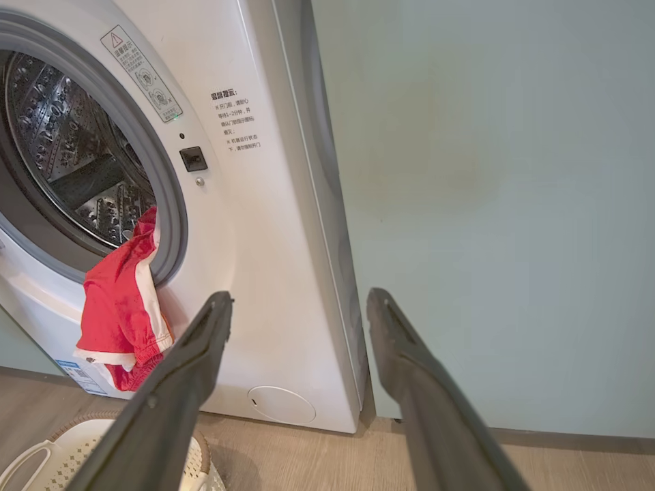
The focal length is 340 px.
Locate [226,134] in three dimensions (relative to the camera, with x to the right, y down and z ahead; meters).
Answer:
(-0.082, -0.091, 0.267)

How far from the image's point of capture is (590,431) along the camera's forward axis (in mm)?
423

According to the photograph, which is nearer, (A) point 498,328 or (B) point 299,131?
(B) point 299,131

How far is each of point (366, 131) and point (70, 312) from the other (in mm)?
538

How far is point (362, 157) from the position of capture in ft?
0.87

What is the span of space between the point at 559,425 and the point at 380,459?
24.7cm

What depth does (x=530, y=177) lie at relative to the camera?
25.5 cm

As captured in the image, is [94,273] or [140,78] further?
[94,273]

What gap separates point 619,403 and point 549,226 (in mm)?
267

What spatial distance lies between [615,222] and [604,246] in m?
0.02

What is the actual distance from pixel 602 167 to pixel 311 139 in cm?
20.9

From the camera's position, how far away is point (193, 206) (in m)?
0.34

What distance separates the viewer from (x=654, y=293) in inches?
11.64

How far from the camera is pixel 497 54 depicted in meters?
0.21

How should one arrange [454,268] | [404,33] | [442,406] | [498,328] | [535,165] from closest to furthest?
[442,406]
[404,33]
[535,165]
[454,268]
[498,328]

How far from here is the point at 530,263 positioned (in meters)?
0.30

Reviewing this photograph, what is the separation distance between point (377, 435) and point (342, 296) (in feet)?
1.04

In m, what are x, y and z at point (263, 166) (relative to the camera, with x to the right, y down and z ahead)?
(-0.054, -0.066, 0.279)

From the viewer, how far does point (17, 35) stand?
261mm

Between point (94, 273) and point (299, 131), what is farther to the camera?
point (94, 273)

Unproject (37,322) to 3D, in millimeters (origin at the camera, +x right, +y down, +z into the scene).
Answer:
(-506, 136, 526)

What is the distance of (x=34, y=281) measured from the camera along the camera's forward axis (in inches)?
18.85

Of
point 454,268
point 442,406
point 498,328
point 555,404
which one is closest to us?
point 442,406
